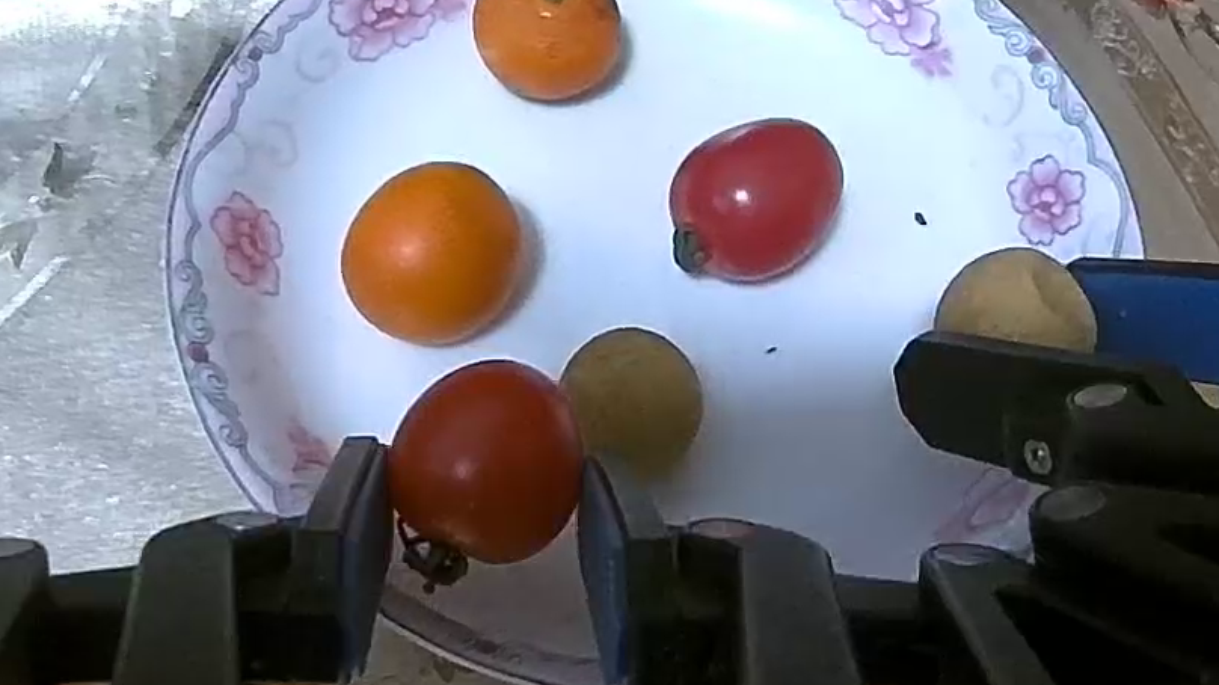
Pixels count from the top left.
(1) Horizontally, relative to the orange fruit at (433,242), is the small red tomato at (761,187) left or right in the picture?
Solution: right
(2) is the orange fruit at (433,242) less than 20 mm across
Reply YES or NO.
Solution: NO
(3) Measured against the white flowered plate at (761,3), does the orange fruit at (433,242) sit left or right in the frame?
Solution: left
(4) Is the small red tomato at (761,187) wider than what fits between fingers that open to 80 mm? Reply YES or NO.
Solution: NO
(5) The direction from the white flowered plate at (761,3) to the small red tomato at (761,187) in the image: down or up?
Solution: down
